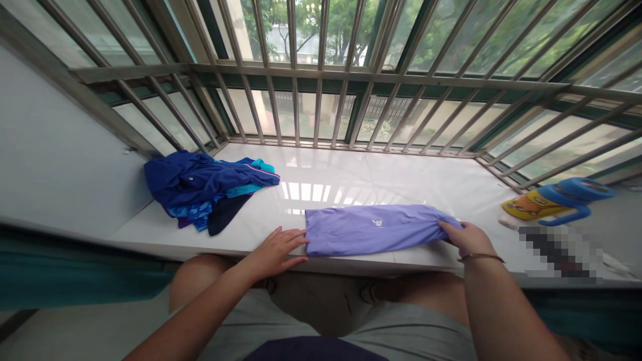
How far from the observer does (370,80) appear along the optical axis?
586mm

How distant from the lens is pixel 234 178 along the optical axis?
51.9 cm

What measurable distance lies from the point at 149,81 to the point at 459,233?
1.026 metres

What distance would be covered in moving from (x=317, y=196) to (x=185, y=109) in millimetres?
1136

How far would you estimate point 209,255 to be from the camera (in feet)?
1.693

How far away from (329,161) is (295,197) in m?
0.703

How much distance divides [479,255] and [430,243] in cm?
15.5

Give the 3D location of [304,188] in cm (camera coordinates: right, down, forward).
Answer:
(-10.2, 15.4, 135.9)

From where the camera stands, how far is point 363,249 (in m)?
0.433

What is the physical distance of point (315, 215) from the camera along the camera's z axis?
51.7 cm

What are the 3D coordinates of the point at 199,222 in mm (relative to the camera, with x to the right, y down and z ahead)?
(-369, 198, 491)

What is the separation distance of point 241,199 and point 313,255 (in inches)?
13.44

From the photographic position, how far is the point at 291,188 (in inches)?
54.13

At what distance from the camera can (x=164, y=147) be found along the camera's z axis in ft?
3.902

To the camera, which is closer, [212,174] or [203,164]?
[212,174]

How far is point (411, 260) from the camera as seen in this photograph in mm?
441

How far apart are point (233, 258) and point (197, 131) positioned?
28.45 inches

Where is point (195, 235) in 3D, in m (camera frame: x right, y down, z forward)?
(-0.369, 0.241, 0.475)

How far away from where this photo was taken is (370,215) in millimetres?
533
